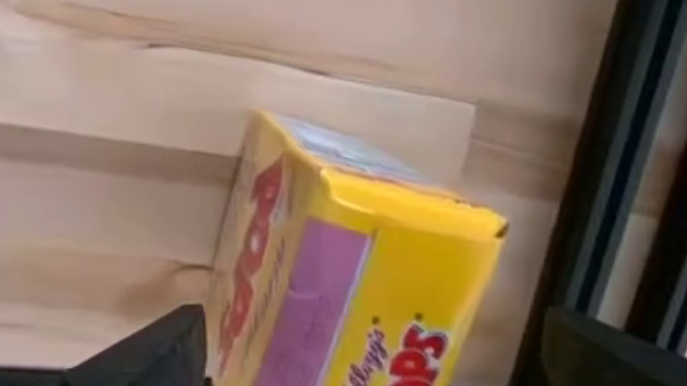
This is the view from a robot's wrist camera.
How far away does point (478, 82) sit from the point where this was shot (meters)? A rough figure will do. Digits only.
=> 0.24
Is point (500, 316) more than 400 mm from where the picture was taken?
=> no
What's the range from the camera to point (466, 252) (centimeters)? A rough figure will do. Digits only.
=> 12
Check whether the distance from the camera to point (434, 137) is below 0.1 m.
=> no
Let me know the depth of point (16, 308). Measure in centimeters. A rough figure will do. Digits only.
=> 22
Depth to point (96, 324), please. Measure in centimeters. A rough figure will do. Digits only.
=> 23
